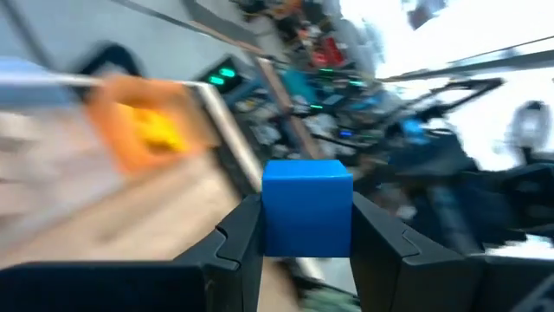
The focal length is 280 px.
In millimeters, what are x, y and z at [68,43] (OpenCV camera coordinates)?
(-1147, -626, 1514)

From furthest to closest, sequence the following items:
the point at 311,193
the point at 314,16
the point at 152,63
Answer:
1. the point at 314,16
2. the point at 152,63
3. the point at 311,193

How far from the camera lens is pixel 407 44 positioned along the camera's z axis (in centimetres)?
449.9

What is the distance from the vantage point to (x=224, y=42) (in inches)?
152.58

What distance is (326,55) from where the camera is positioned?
16.938 feet

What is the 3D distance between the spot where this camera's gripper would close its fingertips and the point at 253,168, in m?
0.641

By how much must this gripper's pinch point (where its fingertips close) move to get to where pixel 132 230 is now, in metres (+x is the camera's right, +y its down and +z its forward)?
(-0.199, 0.073, 0.249)

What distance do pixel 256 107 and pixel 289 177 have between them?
116.43 inches

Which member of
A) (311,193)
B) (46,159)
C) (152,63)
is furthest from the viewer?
(152,63)

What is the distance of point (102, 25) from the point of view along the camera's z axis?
1.833m

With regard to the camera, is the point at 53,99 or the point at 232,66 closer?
the point at 53,99

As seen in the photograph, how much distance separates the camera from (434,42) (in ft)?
12.612

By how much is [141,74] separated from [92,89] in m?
0.087

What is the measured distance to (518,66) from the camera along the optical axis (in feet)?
6.783

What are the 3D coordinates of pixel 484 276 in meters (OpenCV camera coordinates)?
(0.032, 0.018, 0.043)

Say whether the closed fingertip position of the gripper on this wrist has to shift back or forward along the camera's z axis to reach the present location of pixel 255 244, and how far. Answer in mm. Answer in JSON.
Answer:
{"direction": "back", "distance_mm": 30}

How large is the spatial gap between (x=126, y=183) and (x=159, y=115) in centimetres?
15.1

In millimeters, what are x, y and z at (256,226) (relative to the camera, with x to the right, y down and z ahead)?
(-6, 19, 80)

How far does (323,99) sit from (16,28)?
160.2 centimetres

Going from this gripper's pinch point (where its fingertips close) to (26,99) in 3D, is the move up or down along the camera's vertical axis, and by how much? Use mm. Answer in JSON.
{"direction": "up", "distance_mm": 83}

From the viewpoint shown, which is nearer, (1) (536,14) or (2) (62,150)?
(2) (62,150)

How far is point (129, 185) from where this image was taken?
0.387 meters

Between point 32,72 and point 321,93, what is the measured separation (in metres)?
1.722

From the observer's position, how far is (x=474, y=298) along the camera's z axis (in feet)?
0.146

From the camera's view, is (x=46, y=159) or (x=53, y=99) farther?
(x=53, y=99)

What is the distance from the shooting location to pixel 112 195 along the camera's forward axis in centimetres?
35.7

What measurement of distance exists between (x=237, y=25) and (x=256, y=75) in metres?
3.712
